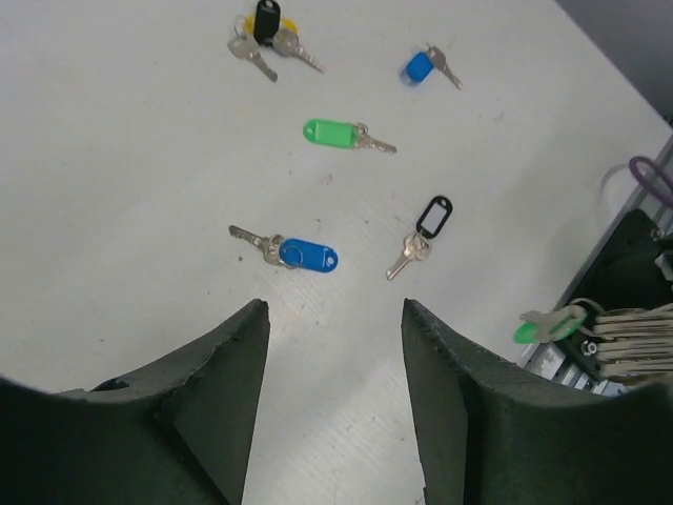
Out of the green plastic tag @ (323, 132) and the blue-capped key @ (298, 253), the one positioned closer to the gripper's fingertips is the blue-capped key.
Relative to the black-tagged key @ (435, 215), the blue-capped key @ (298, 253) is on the left in the image.
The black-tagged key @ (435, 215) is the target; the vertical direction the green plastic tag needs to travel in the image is down.
